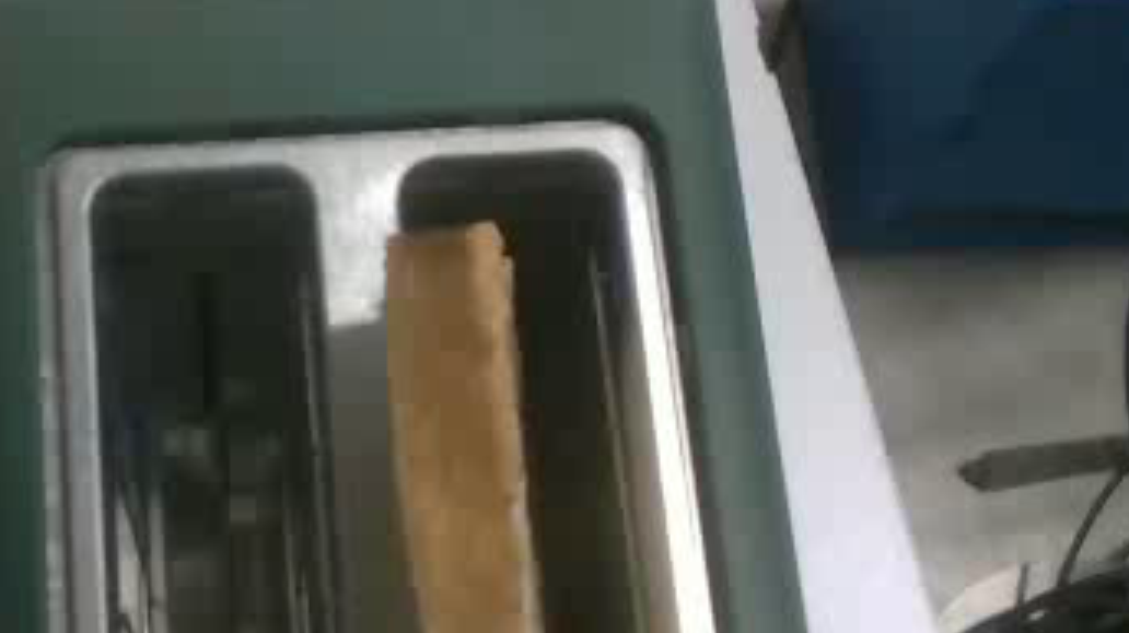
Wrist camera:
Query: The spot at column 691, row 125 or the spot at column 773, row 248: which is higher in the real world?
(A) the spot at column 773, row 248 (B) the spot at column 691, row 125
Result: B
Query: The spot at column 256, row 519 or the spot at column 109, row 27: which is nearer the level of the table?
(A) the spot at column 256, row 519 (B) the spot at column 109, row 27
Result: A
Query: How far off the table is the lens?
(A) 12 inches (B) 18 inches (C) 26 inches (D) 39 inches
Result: B
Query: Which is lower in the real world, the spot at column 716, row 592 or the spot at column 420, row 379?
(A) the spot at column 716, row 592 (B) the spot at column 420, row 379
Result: A
